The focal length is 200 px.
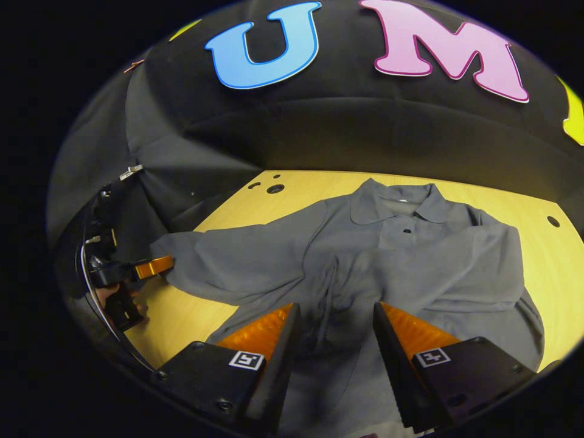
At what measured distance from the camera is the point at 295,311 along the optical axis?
0.436 feet

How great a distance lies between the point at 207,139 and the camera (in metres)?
0.580

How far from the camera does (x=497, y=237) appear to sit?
178mm

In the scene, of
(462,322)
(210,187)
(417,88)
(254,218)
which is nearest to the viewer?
(462,322)

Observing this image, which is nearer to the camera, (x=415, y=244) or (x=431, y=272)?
(x=431, y=272)

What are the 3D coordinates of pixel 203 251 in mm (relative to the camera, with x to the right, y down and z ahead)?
(-171, 67, 340)

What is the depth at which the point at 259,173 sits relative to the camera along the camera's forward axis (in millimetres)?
694

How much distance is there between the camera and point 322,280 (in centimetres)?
26.6

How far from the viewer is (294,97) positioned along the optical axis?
0.377 meters

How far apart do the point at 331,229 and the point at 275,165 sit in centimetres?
36.4

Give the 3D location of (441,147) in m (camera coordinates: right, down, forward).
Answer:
(0.344, -0.203, 0.335)

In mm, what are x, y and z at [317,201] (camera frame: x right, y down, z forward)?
(60, -50, 468)

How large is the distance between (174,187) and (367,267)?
684 mm

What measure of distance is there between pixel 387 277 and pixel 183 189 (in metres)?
0.699

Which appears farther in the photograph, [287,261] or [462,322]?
[287,261]

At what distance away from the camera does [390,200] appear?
38.7 centimetres

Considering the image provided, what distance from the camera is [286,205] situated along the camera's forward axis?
487mm

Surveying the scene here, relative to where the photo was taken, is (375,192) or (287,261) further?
(375,192)

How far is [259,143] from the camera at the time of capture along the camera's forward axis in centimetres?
54.9

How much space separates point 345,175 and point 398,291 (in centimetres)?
41.4

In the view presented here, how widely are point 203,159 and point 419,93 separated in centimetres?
65.7

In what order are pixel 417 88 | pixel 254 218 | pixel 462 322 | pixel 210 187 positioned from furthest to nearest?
pixel 210 187, pixel 254 218, pixel 417 88, pixel 462 322

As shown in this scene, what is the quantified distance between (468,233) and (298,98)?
1.538 feet
